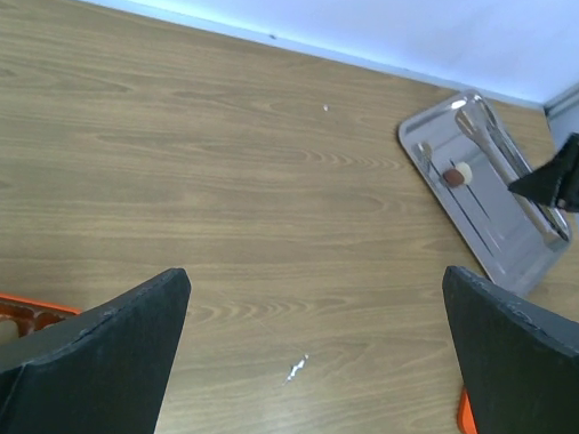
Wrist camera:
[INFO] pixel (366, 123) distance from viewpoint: 701mm
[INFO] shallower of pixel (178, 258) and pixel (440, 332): pixel (178, 258)
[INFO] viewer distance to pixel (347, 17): 670mm
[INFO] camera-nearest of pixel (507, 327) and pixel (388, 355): pixel (507, 327)
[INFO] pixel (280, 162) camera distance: 613mm
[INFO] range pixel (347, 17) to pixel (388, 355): 494mm
